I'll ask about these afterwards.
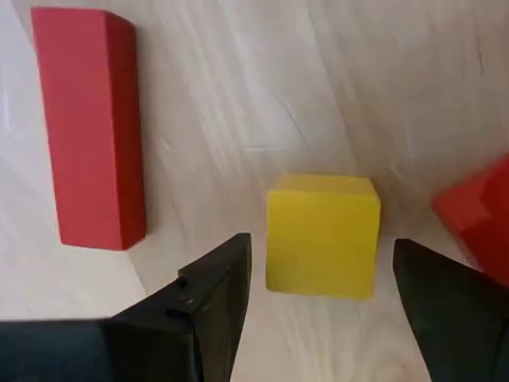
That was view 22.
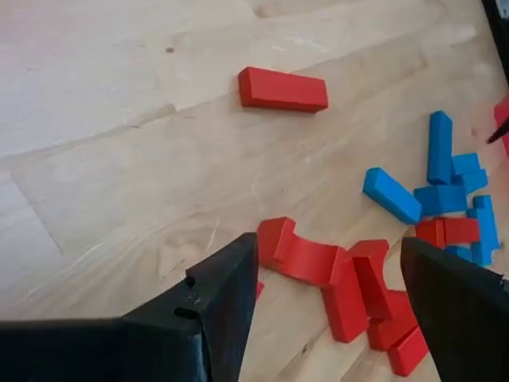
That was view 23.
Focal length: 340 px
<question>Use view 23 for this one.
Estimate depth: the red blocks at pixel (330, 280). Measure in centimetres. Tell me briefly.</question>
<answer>Looks like 24.8 cm.</answer>
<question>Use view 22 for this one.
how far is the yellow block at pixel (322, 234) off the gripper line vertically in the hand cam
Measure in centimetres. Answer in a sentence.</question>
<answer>Nudge it 1.4 cm up.</answer>
